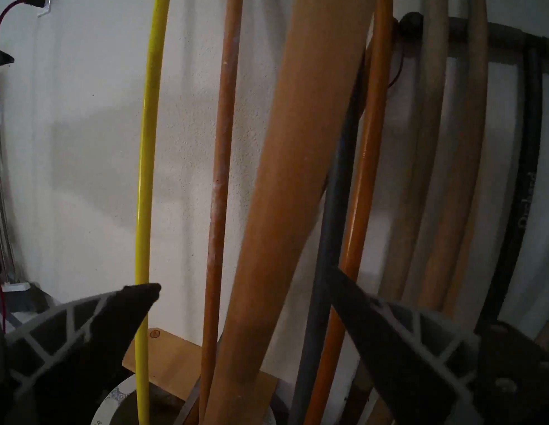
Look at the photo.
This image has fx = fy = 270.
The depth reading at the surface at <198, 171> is 522 mm.
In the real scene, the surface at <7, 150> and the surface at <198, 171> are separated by 803 mm, point to point.
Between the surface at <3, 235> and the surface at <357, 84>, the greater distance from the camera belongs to the surface at <3, 235>.
